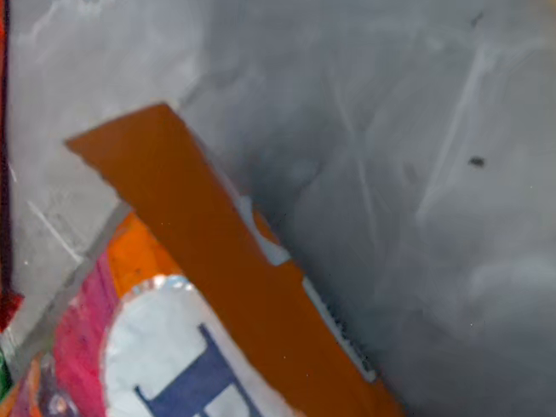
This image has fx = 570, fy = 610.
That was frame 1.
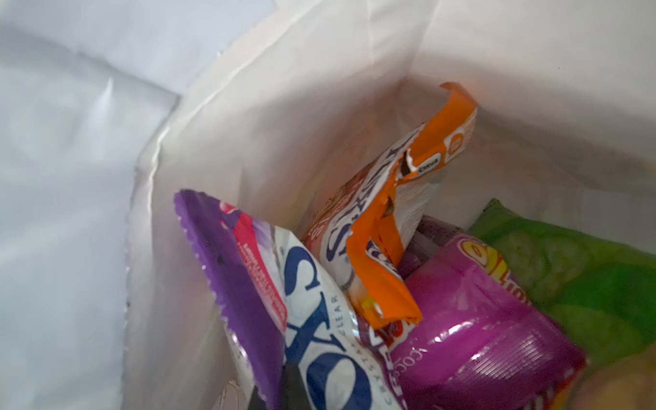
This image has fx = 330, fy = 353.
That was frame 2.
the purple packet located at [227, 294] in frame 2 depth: 0.080 m
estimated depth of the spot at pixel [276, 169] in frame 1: 0.115 m
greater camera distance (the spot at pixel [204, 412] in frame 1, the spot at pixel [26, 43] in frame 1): The spot at pixel [26, 43] in frame 1
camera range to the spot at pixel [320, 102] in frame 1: 0.105 m
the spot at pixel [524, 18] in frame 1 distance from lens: 0.079 m
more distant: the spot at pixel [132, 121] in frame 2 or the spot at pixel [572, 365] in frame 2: The spot at pixel [572, 365] in frame 2
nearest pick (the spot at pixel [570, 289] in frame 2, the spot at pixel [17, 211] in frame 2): The spot at pixel [17, 211] in frame 2
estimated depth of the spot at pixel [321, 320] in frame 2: 0.100 m
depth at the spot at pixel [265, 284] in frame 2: 0.093 m
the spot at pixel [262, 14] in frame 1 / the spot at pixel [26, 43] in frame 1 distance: 0.071 m
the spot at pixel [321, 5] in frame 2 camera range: 0.085 m
